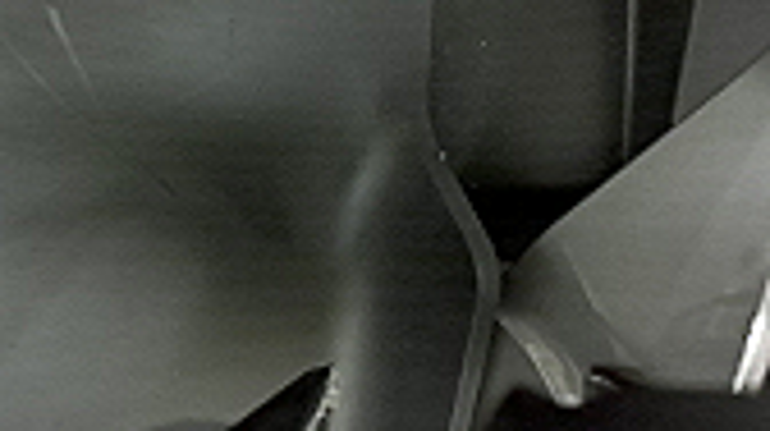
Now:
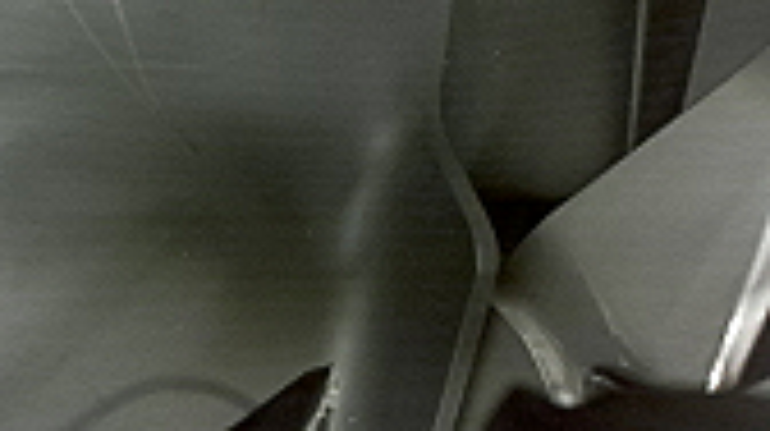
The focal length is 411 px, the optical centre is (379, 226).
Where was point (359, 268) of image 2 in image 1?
[355, 285]
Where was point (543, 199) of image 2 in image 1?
[539, 192]
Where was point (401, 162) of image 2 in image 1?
[391, 173]
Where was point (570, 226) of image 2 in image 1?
[572, 233]
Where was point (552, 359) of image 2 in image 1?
[559, 372]
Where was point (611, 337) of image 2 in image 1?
[620, 348]
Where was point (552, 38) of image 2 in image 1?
[540, 26]
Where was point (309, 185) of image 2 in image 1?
[296, 205]
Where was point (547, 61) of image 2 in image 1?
[537, 50]
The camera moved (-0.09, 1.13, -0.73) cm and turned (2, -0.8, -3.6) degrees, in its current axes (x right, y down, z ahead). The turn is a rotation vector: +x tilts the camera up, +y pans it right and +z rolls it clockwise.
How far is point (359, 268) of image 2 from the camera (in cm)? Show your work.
Same point in image 1: (355, 285)
Lens distortion: small
With the camera's turn undone = (355, 285) rotated by (-2, 0.8, 3.6) degrees = (357, 298)
Disparity in y = 298 − 268 = 30 px
Pixels from centre = 298 − 226 = 72 px
Depth = (focal length × move down − pixels from centre × move ahead) ÷ disparity = (411 × 1.13 − 72 × (-0.73)) ÷ 30 = (464.43 − (-52.56)) ÷ 30 = 516.99 ÷ 30 = 17.2 cm
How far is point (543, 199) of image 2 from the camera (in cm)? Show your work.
Same point in image 1: (539, 192)
Lens distortion: small
With the camera's turn undone = (539, 192) rotated by (-2, 0.8, 3.6) degrees = (547, 217)
Disparity in y = 217 − 199 = 18 px
Pixels from centre = 217 − 226 = -9 px
Depth = (focal length × move down − pixels from centre × move ahead) ÷ disparity = (411 × 1.13 − (-9) × (-0.73)) ÷ 18 = (464.43 − 6.57) ÷ 18 = 457.86 ÷ 18 = 25.4 cm
